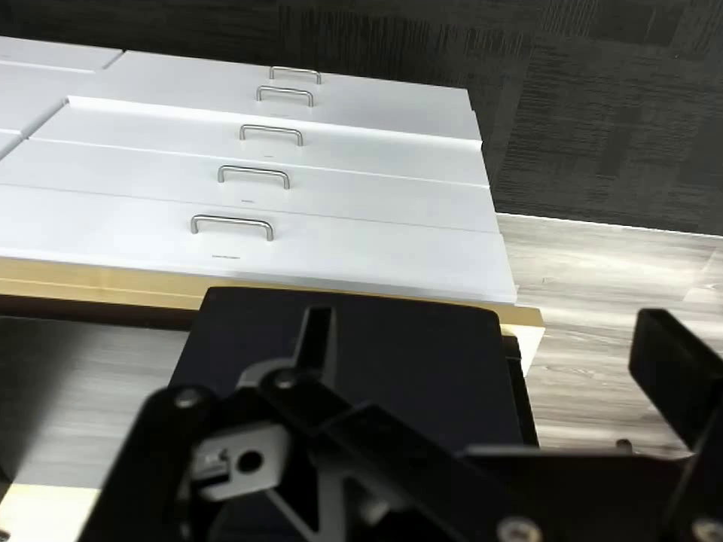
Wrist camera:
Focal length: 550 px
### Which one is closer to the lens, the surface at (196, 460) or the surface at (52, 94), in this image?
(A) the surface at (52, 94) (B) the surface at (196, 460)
(B)

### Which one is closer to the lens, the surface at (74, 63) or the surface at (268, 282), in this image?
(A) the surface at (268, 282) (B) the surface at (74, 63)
(A)

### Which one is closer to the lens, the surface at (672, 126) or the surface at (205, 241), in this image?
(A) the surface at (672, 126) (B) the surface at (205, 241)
(B)

